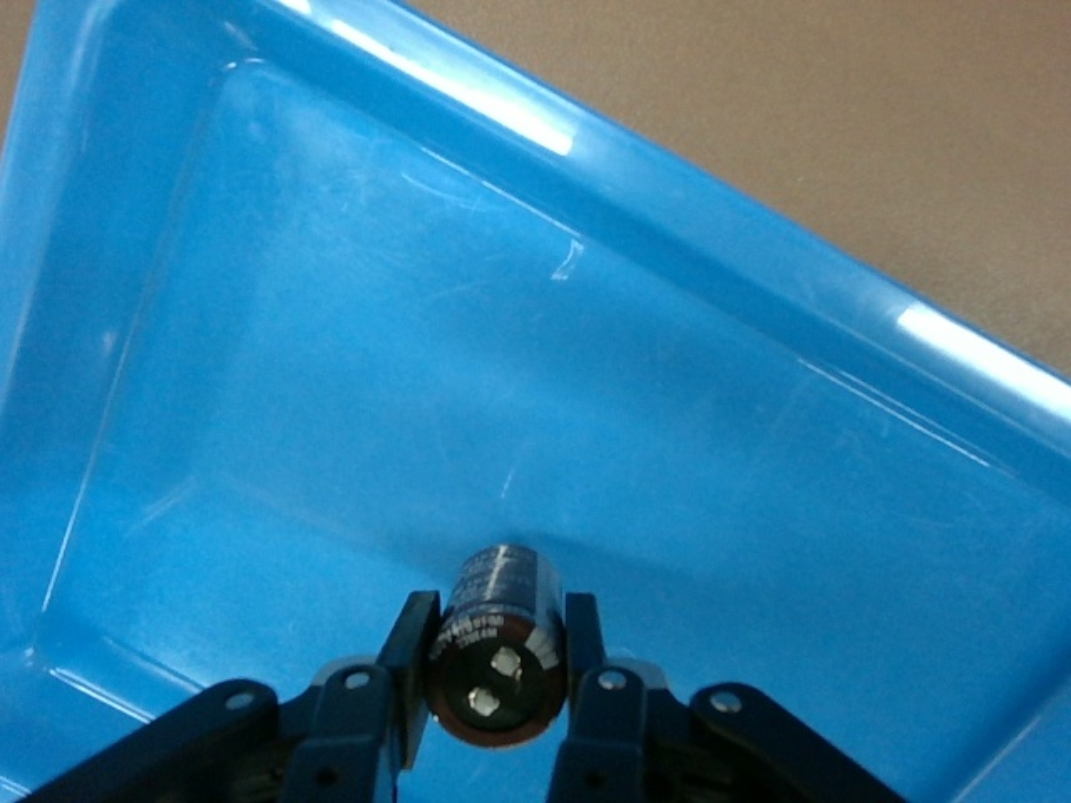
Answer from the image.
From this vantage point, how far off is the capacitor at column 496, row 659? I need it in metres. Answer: 0.132 metres
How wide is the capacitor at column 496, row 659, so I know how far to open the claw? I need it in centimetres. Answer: 2.7 centimetres
